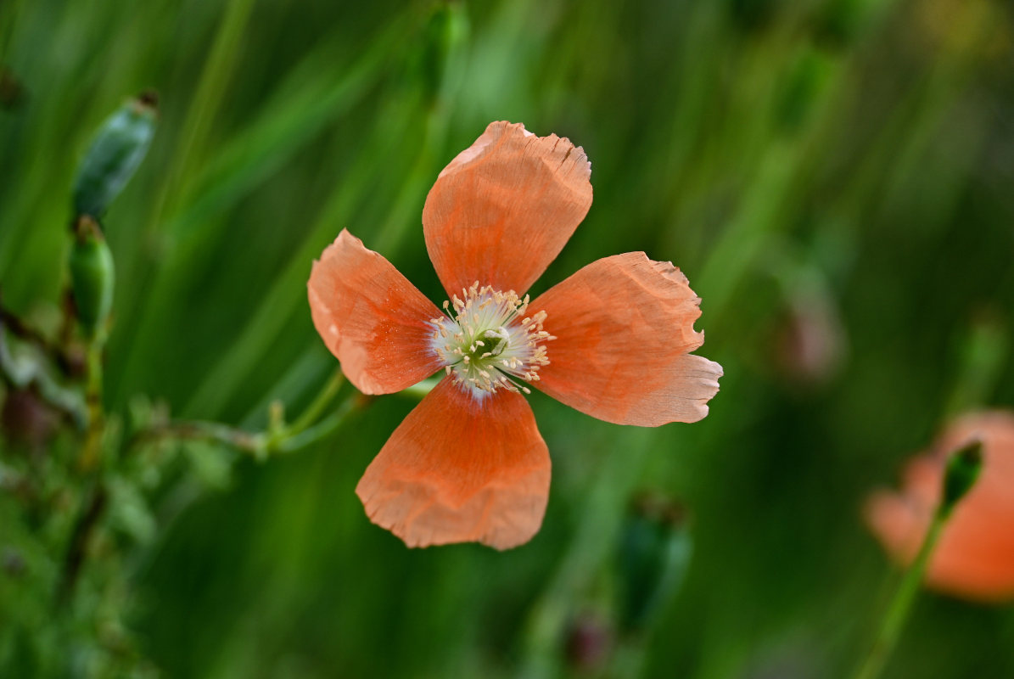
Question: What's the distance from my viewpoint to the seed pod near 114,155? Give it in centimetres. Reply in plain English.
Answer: 15.0 centimetres from the camera.

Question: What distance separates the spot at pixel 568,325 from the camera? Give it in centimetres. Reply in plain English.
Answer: About 16.2 centimetres from the camera.

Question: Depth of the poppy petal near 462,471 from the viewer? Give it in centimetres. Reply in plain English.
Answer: Approximately 15.2 centimetres.

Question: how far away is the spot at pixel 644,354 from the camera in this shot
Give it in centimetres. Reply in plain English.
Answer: It's about 15.4 centimetres away.

